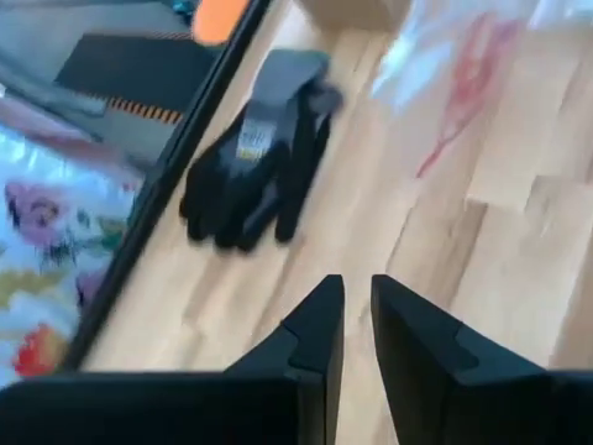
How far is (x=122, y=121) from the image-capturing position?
2.167 metres

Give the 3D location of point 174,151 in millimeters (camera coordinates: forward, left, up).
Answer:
(476, 140, 82)

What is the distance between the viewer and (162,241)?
45.6 centimetres

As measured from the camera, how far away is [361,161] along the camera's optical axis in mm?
363

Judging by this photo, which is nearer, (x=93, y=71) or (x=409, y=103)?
(x=409, y=103)

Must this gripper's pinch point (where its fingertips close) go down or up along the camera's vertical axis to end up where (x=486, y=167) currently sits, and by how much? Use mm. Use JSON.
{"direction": "up", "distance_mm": 63}

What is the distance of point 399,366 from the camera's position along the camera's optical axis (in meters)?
0.079

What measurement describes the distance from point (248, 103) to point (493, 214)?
0.914 feet

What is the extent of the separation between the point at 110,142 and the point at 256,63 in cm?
192.4

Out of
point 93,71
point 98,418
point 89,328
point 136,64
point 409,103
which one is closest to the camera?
point 98,418

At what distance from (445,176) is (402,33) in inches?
6.67

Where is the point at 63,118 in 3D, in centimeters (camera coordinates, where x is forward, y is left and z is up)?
(250.0, 139.8, 62.9)

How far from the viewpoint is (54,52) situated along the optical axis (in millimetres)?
2928

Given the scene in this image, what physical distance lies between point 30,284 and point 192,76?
1.274 m

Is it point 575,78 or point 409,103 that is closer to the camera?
point 575,78

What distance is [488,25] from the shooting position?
1.139 ft

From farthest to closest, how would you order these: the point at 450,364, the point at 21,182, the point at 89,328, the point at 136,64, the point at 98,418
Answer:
1. the point at 136,64
2. the point at 21,182
3. the point at 89,328
4. the point at 450,364
5. the point at 98,418

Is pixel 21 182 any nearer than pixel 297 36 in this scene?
No

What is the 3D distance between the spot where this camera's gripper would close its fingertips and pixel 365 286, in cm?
21.7

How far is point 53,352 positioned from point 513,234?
1336mm

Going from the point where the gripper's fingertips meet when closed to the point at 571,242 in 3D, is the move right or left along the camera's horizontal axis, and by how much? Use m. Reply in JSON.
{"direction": "right", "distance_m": 0.168}

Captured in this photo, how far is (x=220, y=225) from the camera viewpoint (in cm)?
38.5

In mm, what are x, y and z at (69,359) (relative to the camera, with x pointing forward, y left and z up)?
(445, 244, -147)

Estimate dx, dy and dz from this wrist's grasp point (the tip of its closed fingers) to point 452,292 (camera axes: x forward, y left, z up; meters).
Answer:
(0.176, -0.097, -0.031)

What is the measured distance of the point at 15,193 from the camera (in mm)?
1051

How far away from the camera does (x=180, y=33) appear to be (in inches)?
86.91

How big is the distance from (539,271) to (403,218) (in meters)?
0.107
